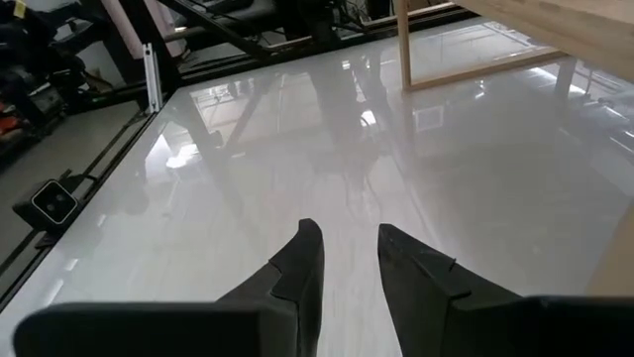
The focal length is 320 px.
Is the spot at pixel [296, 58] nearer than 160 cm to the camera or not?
Yes.

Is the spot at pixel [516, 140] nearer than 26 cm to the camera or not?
No.

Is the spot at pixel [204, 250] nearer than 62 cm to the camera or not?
Yes.

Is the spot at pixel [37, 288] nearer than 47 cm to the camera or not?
Yes.

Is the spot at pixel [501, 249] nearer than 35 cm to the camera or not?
Yes.

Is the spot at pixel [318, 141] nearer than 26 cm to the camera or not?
No.

